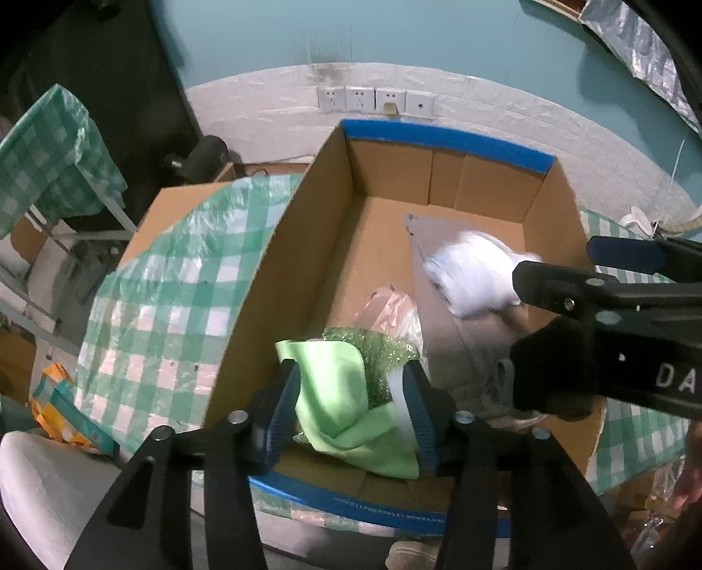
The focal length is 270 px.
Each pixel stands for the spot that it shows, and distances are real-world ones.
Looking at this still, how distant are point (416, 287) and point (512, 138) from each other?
0.733 meters

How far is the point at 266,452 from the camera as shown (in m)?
0.068

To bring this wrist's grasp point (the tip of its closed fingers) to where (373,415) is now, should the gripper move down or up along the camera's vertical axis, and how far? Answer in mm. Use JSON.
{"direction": "down", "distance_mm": 53}

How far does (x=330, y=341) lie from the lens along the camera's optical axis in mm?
183

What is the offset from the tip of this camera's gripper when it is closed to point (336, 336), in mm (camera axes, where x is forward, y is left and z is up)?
(57, 9, 7)

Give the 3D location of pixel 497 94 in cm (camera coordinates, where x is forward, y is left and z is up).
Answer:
(48.2, -39.3, 53.5)

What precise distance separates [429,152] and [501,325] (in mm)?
178

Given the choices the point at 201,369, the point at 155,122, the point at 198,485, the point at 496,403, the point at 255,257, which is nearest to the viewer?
the point at 496,403

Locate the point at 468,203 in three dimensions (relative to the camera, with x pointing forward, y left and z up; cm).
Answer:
(27.9, -13.8, 10.7)

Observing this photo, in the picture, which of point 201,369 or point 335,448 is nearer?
point 335,448

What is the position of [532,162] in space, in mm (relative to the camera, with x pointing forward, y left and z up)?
(193, -178, 129)

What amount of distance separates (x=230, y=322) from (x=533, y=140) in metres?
0.883

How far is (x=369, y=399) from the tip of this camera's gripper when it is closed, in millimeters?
75

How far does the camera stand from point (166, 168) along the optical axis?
0.682 meters

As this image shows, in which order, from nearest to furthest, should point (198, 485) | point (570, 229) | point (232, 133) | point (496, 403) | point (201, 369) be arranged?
point (496, 403) → point (570, 229) → point (198, 485) → point (201, 369) → point (232, 133)

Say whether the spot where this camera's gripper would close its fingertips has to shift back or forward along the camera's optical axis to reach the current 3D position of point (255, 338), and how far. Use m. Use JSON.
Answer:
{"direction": "forward", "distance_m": 0.038}

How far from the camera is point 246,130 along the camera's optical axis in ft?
2.505

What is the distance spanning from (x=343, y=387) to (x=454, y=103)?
0.758 m

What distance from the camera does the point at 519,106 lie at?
0.485 metres

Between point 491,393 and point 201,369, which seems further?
point 201,369

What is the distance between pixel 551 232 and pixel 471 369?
0.520 feet

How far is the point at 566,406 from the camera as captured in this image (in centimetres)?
9.1

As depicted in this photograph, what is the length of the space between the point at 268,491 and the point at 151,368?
0.805 ft

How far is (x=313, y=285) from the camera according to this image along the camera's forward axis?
251mm

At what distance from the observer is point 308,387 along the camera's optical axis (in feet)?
0.575

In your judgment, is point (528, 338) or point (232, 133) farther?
point (232, 133)

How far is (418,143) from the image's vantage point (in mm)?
228
